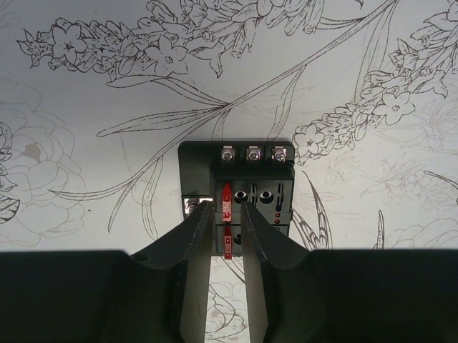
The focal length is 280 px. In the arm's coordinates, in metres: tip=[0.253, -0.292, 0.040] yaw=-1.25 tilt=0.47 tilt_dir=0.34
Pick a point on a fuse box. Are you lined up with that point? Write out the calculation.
Fuse box: pixel (247, 175)
Going straight down, the gripper lands at: (218, 192)
Offset right in the image: about 0.017 m
Offset up in the image: about 0.010 m
Image right, in the arm's axes = (cos(yaw), sin(yaw)) = (cos(-1.25), sin(-1.25)) = (0.315, -0.949)
Image up, in the arm's axes = (-sin(yaw), cos(yaw)) = (0.949, 0.315)
Move = offset right * image right + offset up * image up = 0.017 * (0.315, -0.949) + 0.010 * (0.949, 0.315) = (0.015, -0.013) m
New position = tip + move = (0.253, -0.292) + (0.015, -0.013) = (0.268, -0.305) m
Distance to move = sqrt(0.015^2 + (-0.013)^2) = 0.01985 m
Lined up (within 0.02 m)? 0.01985 < 0.02, so yes
